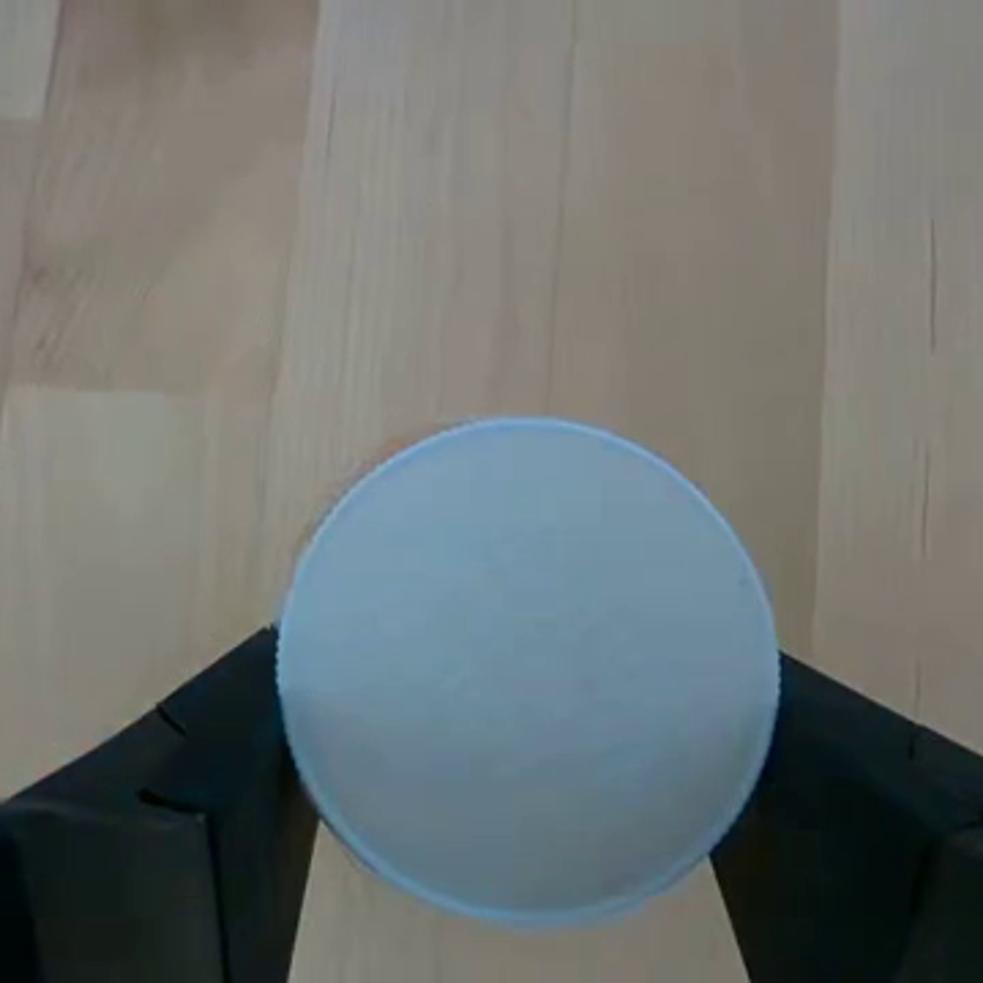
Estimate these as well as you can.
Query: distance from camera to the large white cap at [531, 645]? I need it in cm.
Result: 8.0 centimeters
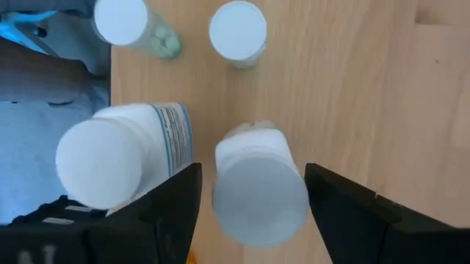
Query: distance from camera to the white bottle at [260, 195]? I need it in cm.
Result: 9.3 centimeters
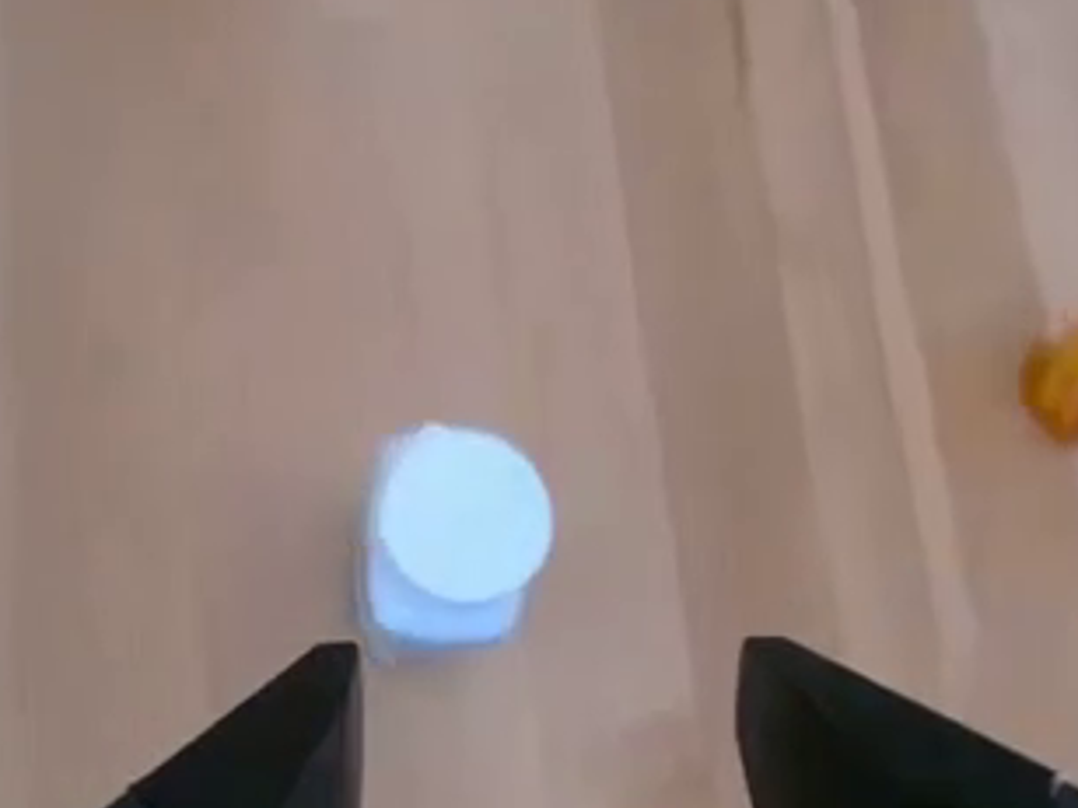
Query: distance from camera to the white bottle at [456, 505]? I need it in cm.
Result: 25.1 centimeters
